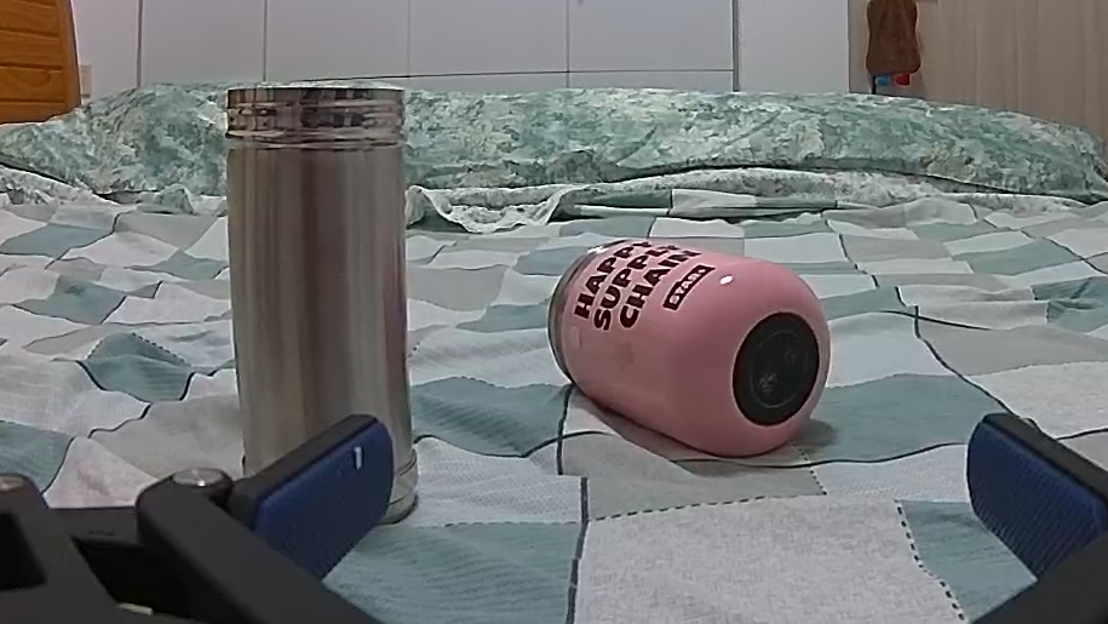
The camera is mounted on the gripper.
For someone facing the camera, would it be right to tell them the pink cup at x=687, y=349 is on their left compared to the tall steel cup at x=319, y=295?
yes
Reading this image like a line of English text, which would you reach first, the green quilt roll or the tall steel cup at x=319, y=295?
the tall steel cup
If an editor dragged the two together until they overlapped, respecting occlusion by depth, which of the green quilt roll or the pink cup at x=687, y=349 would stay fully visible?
the pink cup
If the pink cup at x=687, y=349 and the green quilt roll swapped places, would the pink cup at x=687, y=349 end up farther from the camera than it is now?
yes
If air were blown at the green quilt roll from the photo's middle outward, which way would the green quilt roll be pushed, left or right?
right
